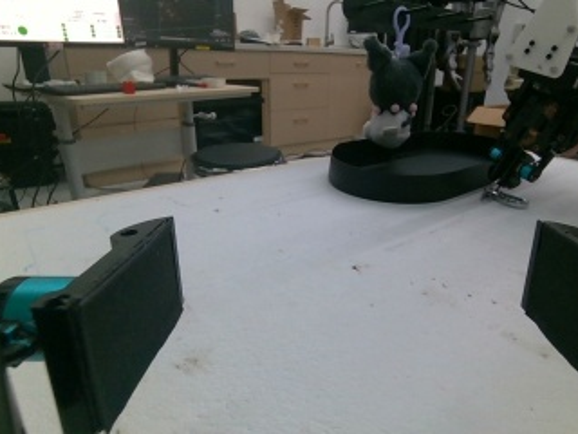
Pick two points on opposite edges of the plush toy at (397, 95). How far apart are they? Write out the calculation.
Real span ~ 10.6 cm
Edges: (396, 147), (399, 59)
Apparent span = sqrt((399 - 396)**2 + (147 - 59)**2) = 88 px
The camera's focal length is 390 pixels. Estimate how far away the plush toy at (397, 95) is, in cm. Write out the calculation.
Depth = focal length * real span / apparent span = 390 * 10.6 / 88 = 47.0 cm
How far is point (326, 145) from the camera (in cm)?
333.7
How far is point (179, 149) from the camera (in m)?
2.014
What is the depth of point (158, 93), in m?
1.407
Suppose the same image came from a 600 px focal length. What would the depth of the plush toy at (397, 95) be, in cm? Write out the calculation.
Depth = focal length * real span / apparent span = 600 * 10.6 / 88 = 72.3 cm
